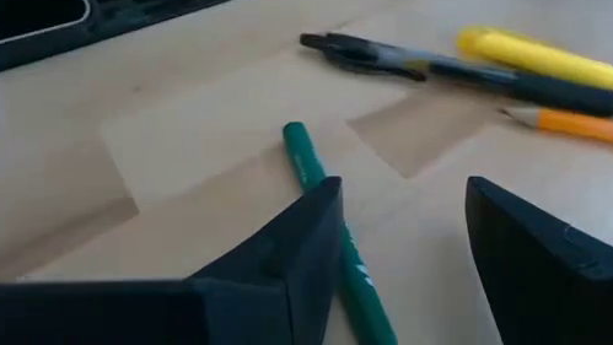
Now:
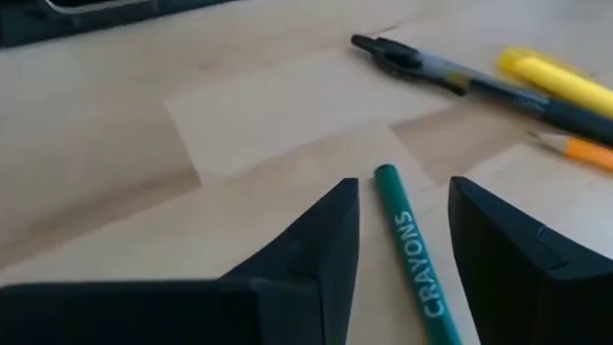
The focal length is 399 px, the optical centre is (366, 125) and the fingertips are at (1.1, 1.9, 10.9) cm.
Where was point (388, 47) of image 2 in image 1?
[341, 42]
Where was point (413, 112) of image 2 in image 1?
[372, 104]
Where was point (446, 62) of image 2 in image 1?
[403, 49]
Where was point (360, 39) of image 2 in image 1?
[311, 39]
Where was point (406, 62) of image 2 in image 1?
[361, 55]
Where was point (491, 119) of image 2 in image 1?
[456, 101]
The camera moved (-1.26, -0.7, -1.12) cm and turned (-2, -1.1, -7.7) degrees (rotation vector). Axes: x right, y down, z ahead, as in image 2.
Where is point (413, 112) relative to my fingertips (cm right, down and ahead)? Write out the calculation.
Same point in image 1: (372, 104)
Lens distortion: small
Corrected for the turn = (372, 104) rotated by (2, 1.1, 7.7) degrees = (383, 92)
Disparity in x = 383 − 413 = -30 px
Pixels from centre = 383 − 366 = 17 px
Depth = (focal length × move right − pixels from centre × move ahead) ÷ disparity = (399 × (-1.26) − 17 × (-1.12)) ÷ (-30) = (-502.74 − (-19.04)) ÷ (-30) = -483.7 ÷ (-30) = 16.1 cm
Right of the camera = (x − centre x) × depth ÷ focal length = (413 − 366) × 16.1 ÷ 399 = 1.9 cm
Down from the camera = (y − centre y) × depth ÷ focal length = (112 − 125) × 16.1 ÷ 399 = -0.5 cm
Offset = (right, down, depth) − fingertips = (1.9, -0.5, 16.1) − (1.1, 1.9, 10.9) = (0.8, -2.4, 5.2) cm
Between the fingers? no
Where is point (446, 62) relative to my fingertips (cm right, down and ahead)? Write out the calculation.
Same point in image 1: (403, 49)
Lens distortion: small
Corrected for the turn = (403, 49) rotated by (2, 1.1, 7.7) degrees = (422, 41)
Disparity in x = 422 − 446 = -24 px
Pixels from centre = 422 − 366 = 56 px
Depth = (focal length × move right − pixels from centre × move ahead) ÷ disparity = (399 × (-1.26) − 56 × (-1.12)) ÷ (-24) = (-502.74 − (-62.72)) ÷ (-24) = -440.02 ÷ (-24) = 18.3 cm
Right of the camera = (x − centre x) × depth ÷ focal length = (446 − 366) × 18.3 ÷ 399 = 3.7 cm
Down from the camera = (y − centre y) × depth ÷ focal length = (62 − 125) × 18.3 ÷ 399 = -2.9 cm
Offset = (right, down, depth) − fingertips = (3.7, -2.9, 18.3) − (1.1, 1.9, 10.9) = (2.6, -4.8, 7.4) cm
Between the fingers? no
